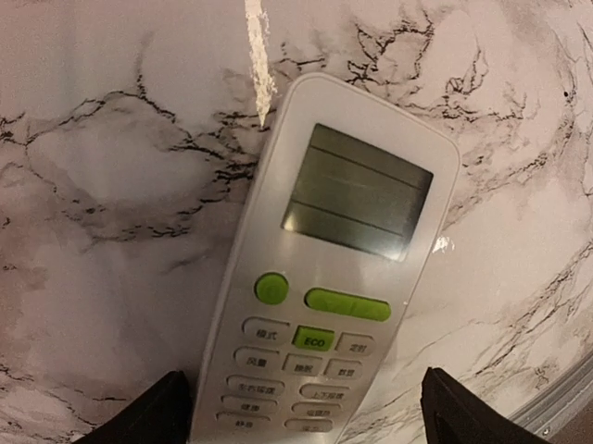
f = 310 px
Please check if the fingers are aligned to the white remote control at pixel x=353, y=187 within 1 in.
No
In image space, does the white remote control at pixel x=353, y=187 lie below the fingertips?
No.
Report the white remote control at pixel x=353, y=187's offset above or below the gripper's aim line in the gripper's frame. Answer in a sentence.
For the arm to point straight at the white remote control at pixel x=353, y=187, its up/down shift in the gripper's frame is 2.5 in up.
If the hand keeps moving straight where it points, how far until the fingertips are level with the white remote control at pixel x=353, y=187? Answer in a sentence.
Along the gripper's pointing direction, the white remote control at pixel x=353, y=187 lies ahead of the fingertips by 0.4 in.
